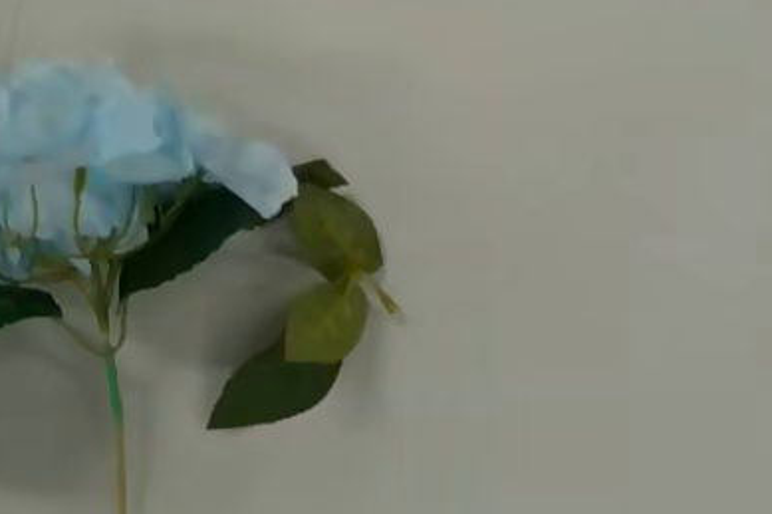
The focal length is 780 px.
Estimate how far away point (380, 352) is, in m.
0.337
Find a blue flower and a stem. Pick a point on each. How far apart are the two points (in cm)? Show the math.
Blue flower: at (76, 120), depth ≈ 27.2 cm
Stem: at (116, 407), depth ≈ 34.9 cm
Gap across the image ≈ 11.5 cm
Depth gap = 34.9 - 27.2 = 7.7 cm
Straight-line distance = sqrt(gap across the image^2 + depth gap^2) = sqrt(11.5^2 + 7.7^2) = 13.8 cm
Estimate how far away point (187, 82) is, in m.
0.362
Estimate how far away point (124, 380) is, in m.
0.351
